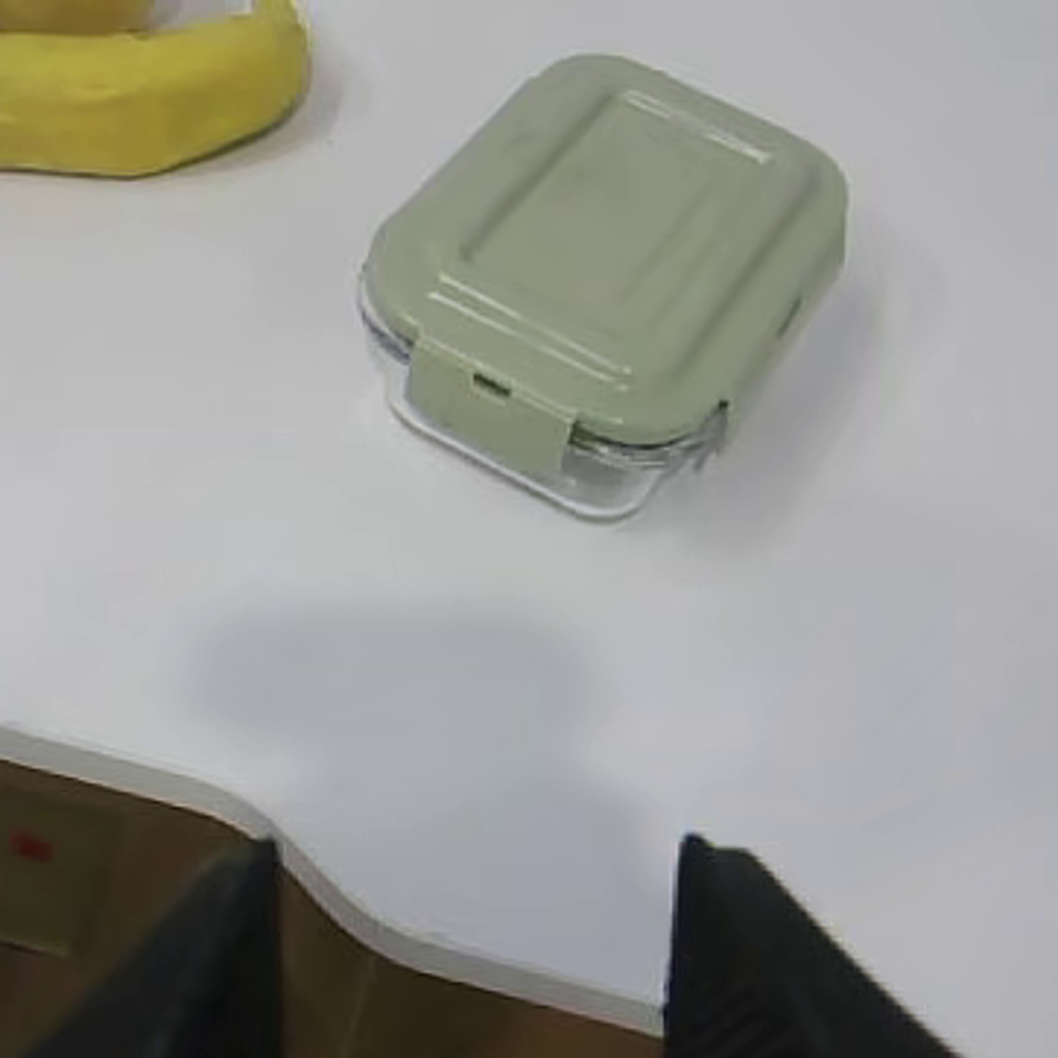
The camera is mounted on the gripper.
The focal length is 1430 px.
**Question:** How wide does the hand have to open to take the lunch box? No need to be exact.
**Answer:** About 11 cm

